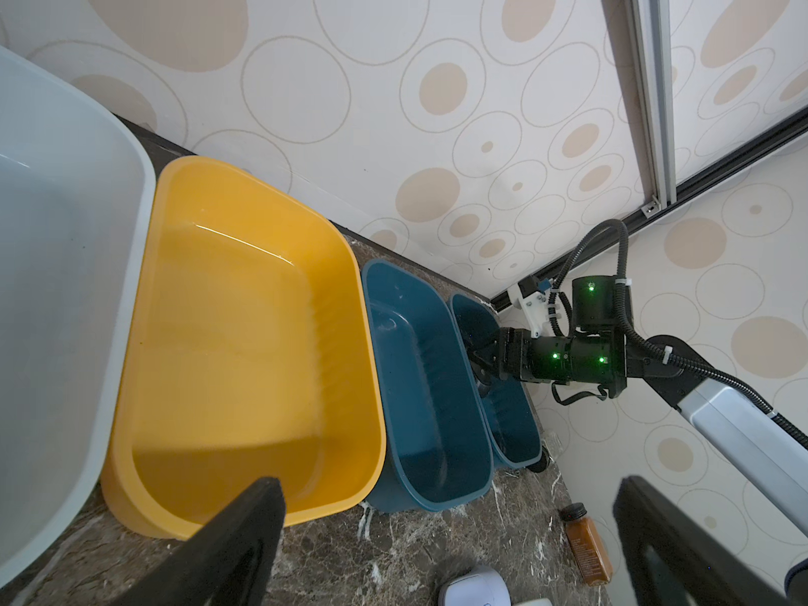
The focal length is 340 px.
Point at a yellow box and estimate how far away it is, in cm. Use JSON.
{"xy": [250, 396], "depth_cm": 26.0}
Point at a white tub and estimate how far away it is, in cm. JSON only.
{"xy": [58, 167], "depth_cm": 20.9}
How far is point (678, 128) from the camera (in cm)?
56.3
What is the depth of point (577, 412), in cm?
77.0
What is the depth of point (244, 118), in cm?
34.9
